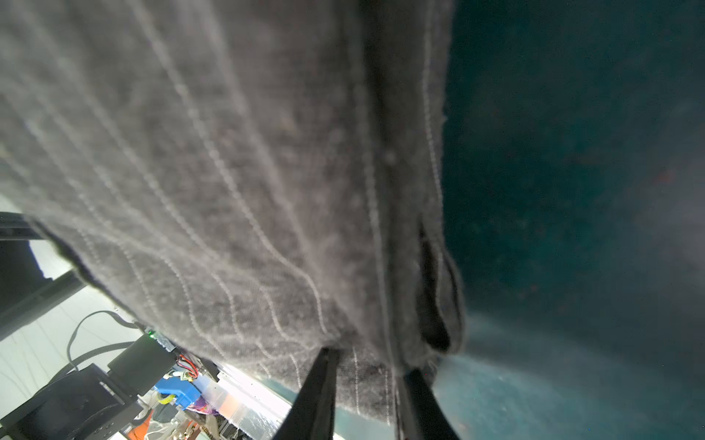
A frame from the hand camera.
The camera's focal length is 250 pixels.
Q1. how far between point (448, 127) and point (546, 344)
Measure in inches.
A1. About 2.5 inches.

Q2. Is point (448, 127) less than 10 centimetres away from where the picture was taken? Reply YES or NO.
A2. YES.

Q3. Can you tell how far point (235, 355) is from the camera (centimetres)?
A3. About 10.9 centimetres.

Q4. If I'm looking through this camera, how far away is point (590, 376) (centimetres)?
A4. About 6.8 centimetres.

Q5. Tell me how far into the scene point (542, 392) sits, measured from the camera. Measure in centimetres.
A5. About 7.9 centimetres.

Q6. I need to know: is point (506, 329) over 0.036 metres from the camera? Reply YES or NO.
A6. YES.

